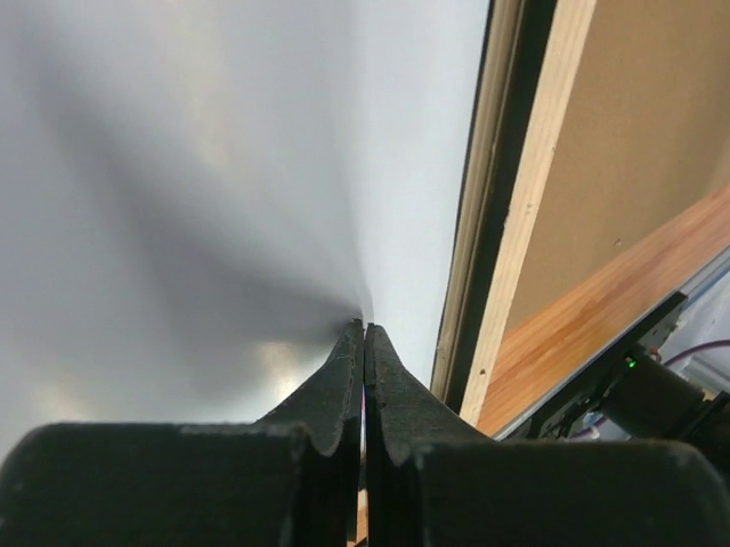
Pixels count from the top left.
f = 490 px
Is the surface at (208,163) further back in the scene than the surface at (421,335)?
[A] No
[B] Yes

[A]

camera to the surface at (84,205) distance pls
[A] 0.128m
[B] 0.063m
[C] 0.090m

[C]

Roughly how much farther back than the surface at (42,189) is the surface at (324,331)?
[A] 0.060m
[B] 0.122m

[A]

